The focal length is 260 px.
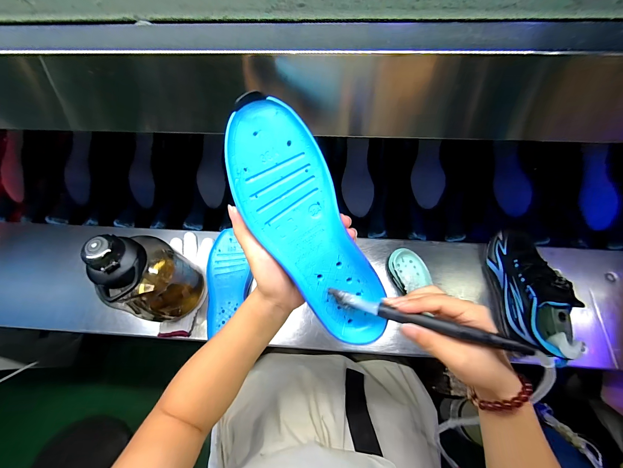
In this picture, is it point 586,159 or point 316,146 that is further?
point 586,159

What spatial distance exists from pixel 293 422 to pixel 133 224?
2.016 feet

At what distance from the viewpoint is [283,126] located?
0.249 m

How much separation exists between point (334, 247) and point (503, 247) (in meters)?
0.444

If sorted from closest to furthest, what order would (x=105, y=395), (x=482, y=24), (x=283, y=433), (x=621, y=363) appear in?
(x=482, y=24) → (x=283, y=433) → (x=621, y=363) → (x=105, y=395)

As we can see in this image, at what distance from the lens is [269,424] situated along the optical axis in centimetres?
37.5

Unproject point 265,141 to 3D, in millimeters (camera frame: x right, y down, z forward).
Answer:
(-44, -88, 250)

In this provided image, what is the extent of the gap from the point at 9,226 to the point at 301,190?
80.3cm

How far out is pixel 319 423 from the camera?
35.6cm

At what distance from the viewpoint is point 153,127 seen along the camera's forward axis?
1.273 ft

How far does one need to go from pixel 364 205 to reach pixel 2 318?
0.796 m

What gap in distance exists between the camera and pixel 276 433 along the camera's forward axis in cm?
35.3

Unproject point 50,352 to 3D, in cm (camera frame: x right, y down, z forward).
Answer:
(-87.3, 39.6, 88.2)

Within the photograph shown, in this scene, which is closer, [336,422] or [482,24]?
[482,24]

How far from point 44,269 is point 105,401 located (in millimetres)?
779

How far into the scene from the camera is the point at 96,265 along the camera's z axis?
36.5cm

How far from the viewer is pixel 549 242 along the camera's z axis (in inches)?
23.99

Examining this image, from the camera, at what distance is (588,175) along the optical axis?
618 mm

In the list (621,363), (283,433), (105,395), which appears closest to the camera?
(283,433)

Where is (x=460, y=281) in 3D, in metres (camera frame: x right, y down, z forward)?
(0.310, 0.099, 0.549)

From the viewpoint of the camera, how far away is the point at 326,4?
259 mm

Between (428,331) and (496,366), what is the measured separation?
5.9cm

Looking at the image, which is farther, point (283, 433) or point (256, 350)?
point (283, 433)
